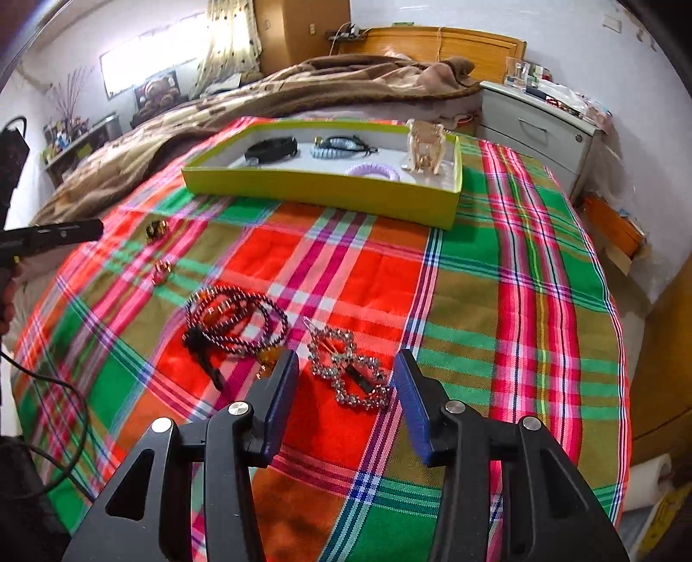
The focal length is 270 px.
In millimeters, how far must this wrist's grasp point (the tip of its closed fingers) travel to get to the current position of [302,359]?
23

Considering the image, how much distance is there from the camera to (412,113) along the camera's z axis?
1.989 ft

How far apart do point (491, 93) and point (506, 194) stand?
0.712 m

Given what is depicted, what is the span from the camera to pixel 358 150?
269mm

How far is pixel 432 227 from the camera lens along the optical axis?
0.190 meters

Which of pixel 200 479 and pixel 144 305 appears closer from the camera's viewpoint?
pixel 200 479

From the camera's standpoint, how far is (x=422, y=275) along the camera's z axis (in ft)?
0.530

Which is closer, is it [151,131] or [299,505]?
[299,505]

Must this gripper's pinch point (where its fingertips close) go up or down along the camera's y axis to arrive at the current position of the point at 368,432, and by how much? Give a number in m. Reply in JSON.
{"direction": "down", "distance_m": 0.027}

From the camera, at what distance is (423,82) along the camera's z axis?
2.140 feet

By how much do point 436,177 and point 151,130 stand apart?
1421 mm

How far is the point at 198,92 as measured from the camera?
1610mm

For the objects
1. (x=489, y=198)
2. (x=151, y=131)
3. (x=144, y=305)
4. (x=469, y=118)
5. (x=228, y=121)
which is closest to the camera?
(x=144, y=305)

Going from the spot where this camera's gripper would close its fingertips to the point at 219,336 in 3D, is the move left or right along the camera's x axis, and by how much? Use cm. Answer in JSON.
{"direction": "left", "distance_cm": 7.2}

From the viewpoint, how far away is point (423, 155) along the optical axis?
202mm

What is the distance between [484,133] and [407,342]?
91.3cm

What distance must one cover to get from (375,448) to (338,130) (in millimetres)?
332

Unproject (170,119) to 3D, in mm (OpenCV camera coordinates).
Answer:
(-837, -825, 875)

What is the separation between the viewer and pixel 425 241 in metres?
0.181

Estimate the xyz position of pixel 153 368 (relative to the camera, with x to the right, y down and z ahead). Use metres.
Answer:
(-0.114, 0.047, 0.124)

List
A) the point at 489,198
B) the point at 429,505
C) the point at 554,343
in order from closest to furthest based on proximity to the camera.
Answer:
the point at 429,505, the point at 554,343, the point at 489,198

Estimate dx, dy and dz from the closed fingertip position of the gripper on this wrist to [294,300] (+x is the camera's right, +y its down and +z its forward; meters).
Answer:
(-0.030, -0.030, 0.026)

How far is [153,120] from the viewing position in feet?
3.368

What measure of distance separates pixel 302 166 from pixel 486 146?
0.891ft

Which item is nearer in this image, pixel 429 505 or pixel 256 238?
pixel 429 505

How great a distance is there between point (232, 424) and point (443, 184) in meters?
0.244

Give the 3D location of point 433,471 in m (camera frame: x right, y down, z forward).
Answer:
(0.039, 0.079, 0.092)
